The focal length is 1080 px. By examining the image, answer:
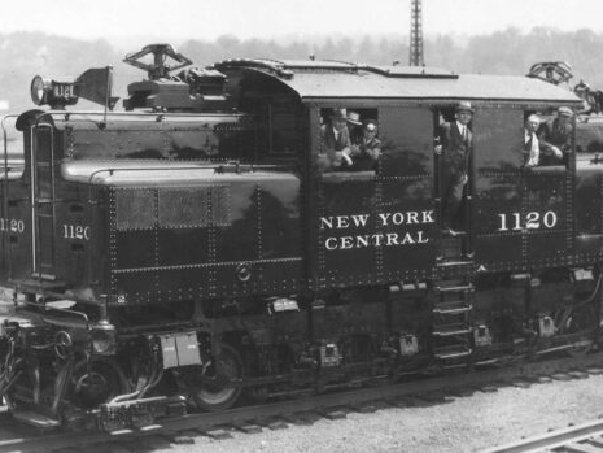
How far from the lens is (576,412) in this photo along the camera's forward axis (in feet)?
37.0

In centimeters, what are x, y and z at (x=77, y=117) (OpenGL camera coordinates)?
(-215, 105, -1046)

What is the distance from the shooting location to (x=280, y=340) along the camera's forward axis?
441 inches

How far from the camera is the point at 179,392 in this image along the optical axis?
10.7 m

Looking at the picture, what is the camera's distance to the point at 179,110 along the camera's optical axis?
11351 millimetres

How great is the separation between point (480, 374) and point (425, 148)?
113 inches

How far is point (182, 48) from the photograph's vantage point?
55.3 m

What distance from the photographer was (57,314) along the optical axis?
34.2 feet

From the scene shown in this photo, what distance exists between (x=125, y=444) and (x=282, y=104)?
3782 millimetres

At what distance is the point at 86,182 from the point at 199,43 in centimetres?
4565

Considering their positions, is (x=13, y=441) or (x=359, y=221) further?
(x=359, y=221)

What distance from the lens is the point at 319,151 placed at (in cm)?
1091

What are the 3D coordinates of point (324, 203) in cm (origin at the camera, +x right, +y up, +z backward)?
(24, 24, -1102)

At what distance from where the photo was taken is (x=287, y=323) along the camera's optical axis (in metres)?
11.3

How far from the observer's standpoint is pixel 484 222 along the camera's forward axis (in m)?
12.3

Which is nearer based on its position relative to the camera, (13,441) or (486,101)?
(13,441)

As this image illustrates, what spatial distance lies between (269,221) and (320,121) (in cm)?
116

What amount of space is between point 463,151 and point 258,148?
2306 mm

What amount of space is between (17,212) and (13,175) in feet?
1.32

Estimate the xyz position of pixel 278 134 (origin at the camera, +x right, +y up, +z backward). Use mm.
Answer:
(-244, 966, -11362)

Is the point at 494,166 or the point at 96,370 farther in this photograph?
the point at 494,166
